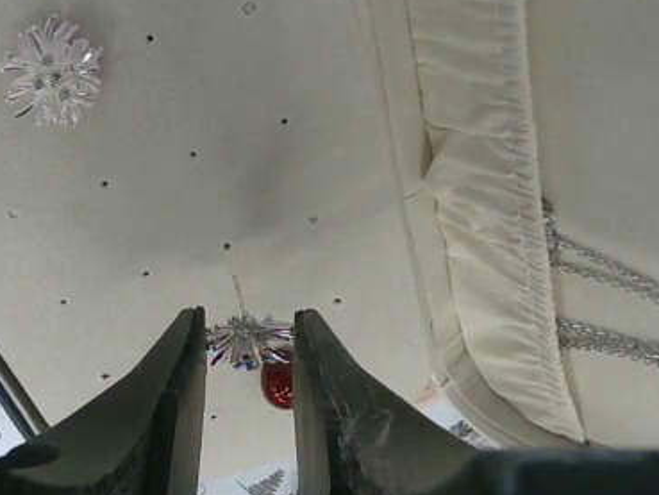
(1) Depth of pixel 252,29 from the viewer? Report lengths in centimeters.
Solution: 13.7 centimeters from the camera.
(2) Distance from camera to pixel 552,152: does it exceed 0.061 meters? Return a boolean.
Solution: True
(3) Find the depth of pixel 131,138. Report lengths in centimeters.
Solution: About 14.2 centimeters from the camera.
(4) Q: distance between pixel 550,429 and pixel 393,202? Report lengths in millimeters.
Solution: I'd say 76 millimeters.
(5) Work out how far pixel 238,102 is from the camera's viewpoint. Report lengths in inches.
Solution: Somewhere near 5.7 inches.
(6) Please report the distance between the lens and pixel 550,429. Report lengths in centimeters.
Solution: It's 19.1 centimeters away.
